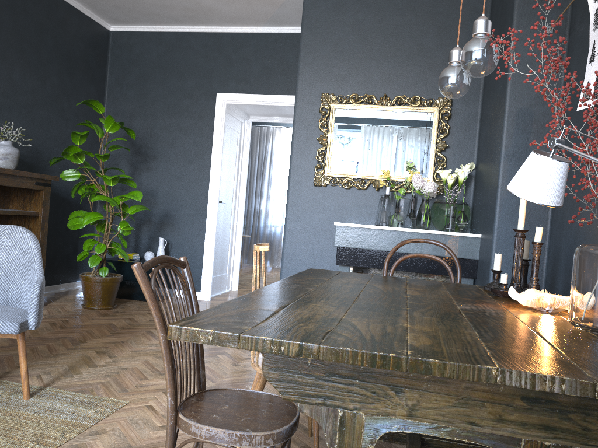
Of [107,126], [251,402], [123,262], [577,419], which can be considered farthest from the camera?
[123,262]

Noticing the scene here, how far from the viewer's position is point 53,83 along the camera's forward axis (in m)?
5.09

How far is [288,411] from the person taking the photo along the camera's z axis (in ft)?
4.97

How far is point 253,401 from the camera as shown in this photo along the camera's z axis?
5.18 ft

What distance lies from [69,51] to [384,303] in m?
4.95

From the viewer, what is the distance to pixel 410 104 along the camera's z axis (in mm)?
4115

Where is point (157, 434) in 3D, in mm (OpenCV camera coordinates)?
(-601, 862, 2206)

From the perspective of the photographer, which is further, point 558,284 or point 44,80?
point 44,80

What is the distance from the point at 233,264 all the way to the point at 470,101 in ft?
11.9

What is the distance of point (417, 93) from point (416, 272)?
1.51 meters

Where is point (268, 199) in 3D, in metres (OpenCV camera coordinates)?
(-0.61, -0.65, 10.28)

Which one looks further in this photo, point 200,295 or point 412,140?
point 200,295

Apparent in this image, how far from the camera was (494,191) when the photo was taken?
307cm

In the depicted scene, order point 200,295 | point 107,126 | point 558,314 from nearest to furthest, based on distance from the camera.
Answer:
point 558,314 → point 107,126 → point 200,295

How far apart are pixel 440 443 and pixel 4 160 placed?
12.5 ft

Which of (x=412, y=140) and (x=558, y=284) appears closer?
(x=558, y=284)

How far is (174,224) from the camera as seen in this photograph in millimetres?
5791

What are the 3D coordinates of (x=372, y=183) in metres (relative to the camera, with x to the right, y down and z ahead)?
(0.60, -0.39, 4.18)

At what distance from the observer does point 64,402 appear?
246 centimetres

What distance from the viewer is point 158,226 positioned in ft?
19.1

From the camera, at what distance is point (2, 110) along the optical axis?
14.7 feet

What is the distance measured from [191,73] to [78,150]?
5.57 feet

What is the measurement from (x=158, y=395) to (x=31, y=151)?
3274 millimetres
